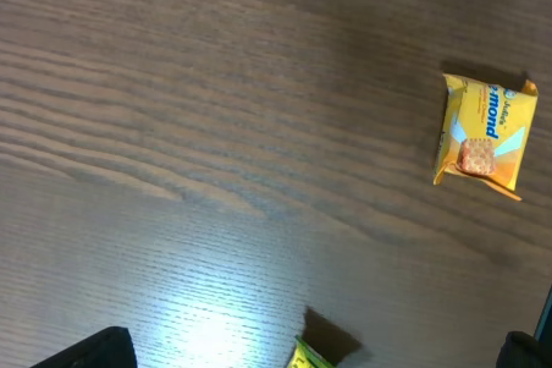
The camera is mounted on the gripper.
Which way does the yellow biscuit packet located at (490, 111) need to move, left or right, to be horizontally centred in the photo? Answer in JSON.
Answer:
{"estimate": "left"}
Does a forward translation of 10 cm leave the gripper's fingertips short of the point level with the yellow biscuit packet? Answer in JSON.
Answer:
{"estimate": true}
